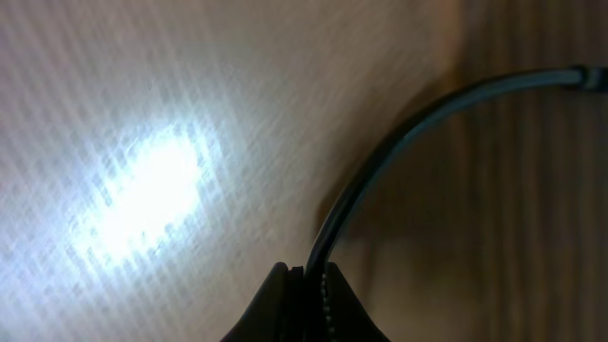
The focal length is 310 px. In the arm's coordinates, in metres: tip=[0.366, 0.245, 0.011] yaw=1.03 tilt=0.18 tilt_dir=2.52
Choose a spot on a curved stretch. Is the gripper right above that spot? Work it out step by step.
Curved stretch: at (579, 77)
Where the gripper would land: (302, 244)
Gap right in the image ≈ 0.089 m
Gap up in the image ≈ 0.062 m
Image right, in the arm's axes = (cos(yaw), sin(yaw)) = (cos(1.03), sin(1.03)) = (0.515, 0.857)
Image up, in the arm's axes = (-sin(yaw), cos(yaw)) = (-0.857, 0.515)
Move = gap right * image right + gap up * image up = 0.089 * (0.515, 0.857) + 0.062 * (-0.857, 0.515) = (-0.007, 0.108) m
Goal = tip + move = (0.366, 0.245) + (-0.007, 0.108) = (0.359, 0.353) m
Distance to move = sqrt((-0.007)^2 + 0.108^2) = 0.108 m
Lined up (within 0.02 m)? 0.108 >= 0.02, so no
